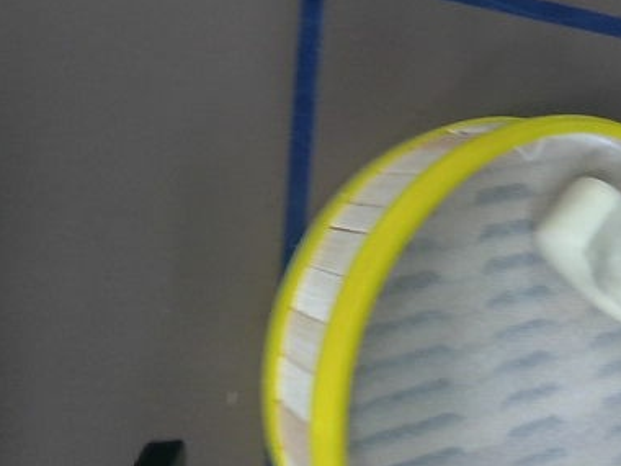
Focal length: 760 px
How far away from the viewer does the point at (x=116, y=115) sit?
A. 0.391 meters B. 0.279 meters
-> B
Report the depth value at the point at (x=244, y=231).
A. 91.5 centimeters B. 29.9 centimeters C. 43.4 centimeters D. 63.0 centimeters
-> B
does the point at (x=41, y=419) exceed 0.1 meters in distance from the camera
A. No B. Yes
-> B
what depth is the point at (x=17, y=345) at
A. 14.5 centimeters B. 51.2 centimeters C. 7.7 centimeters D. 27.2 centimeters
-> D
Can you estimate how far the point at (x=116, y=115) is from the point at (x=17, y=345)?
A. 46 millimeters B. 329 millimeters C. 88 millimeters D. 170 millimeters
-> C
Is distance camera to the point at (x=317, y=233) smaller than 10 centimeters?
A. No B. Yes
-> A
